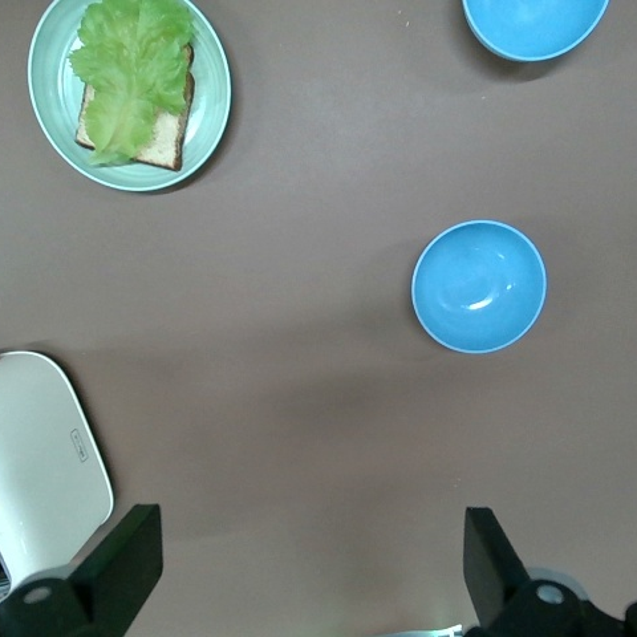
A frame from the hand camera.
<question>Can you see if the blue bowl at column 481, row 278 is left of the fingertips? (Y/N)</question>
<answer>N</answer>
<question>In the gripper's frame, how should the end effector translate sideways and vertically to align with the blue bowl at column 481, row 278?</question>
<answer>Right 6.0 in, up 3.0 in</answer>
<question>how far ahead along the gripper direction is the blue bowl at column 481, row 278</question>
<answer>Around 15.5 in</answer>
